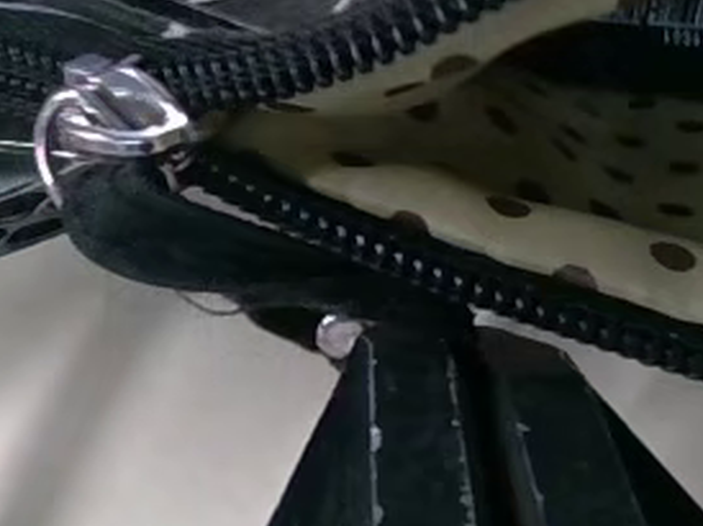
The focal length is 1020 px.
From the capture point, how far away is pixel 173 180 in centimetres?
8.1

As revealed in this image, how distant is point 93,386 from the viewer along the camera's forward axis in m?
0.169

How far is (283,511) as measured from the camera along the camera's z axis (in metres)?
0.070

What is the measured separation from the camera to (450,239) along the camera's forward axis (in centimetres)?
7.8

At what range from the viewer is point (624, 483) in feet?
0.220

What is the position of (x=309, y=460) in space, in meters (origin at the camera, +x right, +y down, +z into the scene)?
(-0.003, 0.014, 0.073)

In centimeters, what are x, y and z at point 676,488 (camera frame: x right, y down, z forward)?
(2.2, 1.5, 6.8)

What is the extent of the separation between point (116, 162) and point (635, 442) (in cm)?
4.4

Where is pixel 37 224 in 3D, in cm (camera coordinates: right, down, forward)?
(-3.2, -0.4, 10.4)

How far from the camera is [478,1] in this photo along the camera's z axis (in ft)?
0.218

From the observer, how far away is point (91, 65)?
7.9 cm

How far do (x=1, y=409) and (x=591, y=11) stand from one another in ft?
0.443

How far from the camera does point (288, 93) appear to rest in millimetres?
73

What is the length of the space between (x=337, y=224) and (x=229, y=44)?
1.6cm

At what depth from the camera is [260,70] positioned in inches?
2.86

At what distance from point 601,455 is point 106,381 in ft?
0.380
